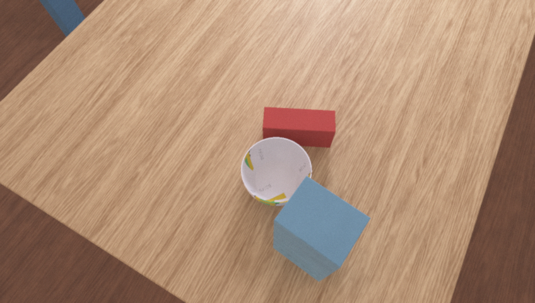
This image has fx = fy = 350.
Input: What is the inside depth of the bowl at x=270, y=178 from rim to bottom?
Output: roughly 43 mm
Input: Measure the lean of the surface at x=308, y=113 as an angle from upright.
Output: roughly 90 deg
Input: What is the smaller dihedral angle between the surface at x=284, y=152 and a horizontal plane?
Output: roughly 62 deg
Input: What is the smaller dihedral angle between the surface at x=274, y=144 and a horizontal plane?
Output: roughly 78 deg
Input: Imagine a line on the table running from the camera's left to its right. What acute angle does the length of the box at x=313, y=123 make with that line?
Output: roughly 4 deg
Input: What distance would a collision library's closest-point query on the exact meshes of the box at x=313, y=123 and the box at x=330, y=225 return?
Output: roughly 109 mm
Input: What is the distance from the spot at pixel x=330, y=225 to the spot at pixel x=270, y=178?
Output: roughly 194 mm
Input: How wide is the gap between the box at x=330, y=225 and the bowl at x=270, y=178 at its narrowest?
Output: roughly 11 mm
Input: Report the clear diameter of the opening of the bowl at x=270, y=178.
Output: roughly 93 mm
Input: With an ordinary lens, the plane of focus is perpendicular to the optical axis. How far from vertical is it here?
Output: roughly 65 deg
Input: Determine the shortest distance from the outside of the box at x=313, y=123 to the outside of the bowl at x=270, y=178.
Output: roughly 11 mm
